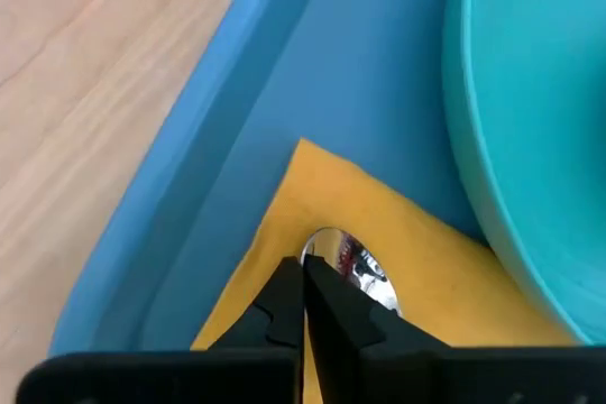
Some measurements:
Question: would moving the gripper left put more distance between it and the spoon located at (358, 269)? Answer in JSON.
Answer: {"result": true}

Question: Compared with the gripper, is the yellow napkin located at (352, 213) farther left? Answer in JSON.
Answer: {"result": false}

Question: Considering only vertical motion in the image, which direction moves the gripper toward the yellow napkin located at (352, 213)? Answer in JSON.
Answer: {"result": "up"}

